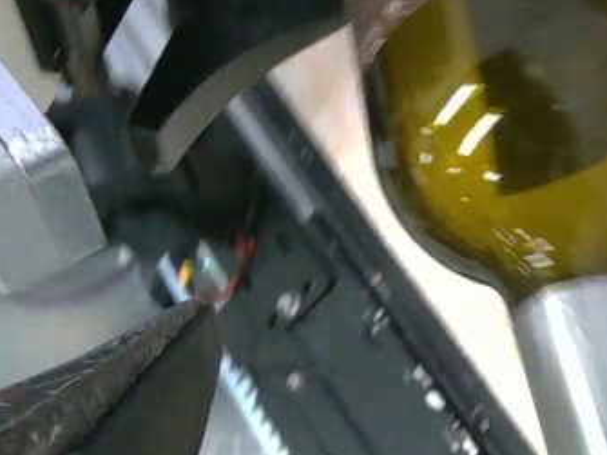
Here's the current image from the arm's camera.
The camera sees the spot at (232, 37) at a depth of two hundred forty-five millimetres.
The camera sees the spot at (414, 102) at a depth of one hundred fifty-six millimetres.
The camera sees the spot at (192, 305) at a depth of one hundred forty-six millimetres.
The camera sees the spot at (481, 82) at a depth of one hundred forty-seven millimetres.
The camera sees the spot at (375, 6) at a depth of one hundred seventy-two millimetres.
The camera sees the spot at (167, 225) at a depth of four hundred seventy-two millimetres.
